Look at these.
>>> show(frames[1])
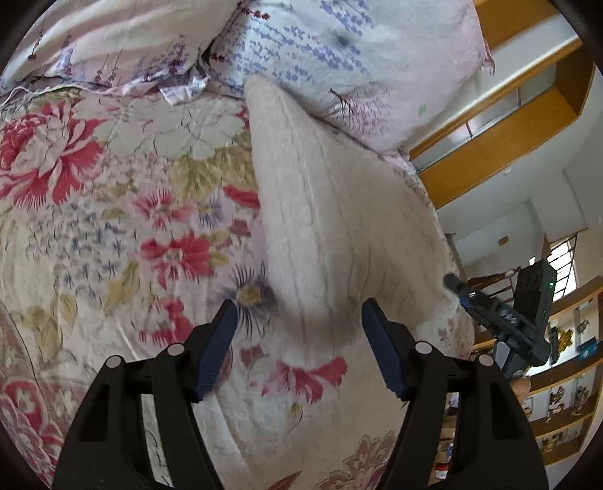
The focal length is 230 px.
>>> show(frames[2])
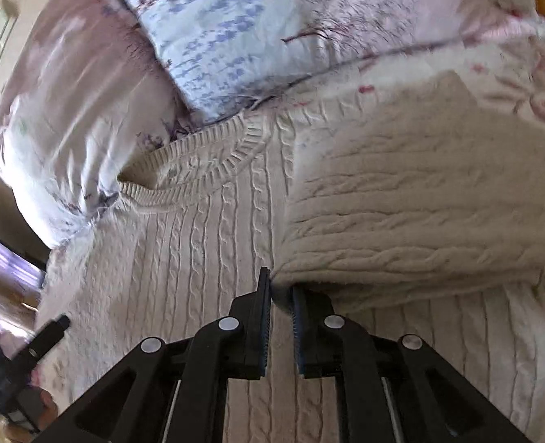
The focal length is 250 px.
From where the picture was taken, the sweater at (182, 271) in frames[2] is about 19.2cm away.
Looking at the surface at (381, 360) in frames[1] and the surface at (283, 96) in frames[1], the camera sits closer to the surface at (381, 360) in frames[1].
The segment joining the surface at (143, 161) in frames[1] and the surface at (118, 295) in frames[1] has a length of 9.1cm.
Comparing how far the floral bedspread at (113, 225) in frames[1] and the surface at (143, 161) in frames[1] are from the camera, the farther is the surface at (143, 161) in frames[1].
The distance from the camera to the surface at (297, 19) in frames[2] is 17.7cm.
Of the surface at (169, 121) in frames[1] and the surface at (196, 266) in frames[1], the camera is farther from the surface at (169, 121) in frames[1].
